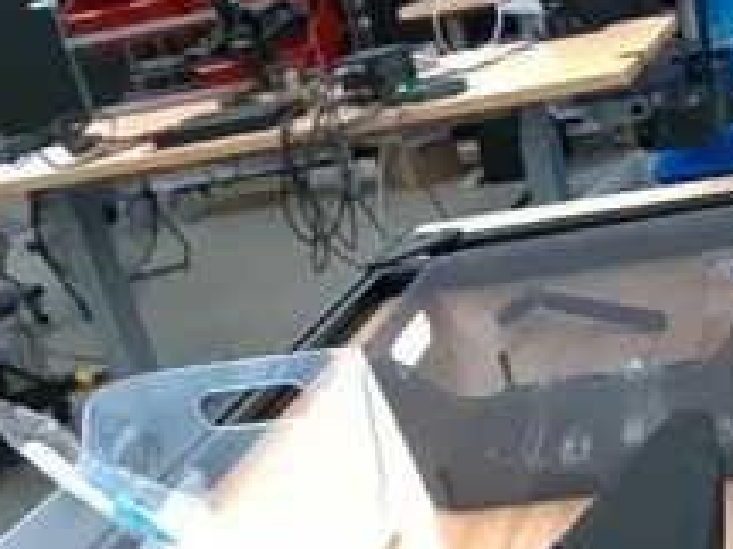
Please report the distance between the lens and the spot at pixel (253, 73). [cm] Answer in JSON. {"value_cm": 281.6}
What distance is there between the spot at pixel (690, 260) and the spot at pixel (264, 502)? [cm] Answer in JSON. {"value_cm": 34.1}
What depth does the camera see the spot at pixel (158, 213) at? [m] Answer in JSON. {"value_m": 4.781}
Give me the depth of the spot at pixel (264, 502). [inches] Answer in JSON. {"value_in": 17.4}
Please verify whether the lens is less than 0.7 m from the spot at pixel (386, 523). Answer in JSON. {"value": true}
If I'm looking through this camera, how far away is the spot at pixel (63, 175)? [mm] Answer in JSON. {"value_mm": 2408}
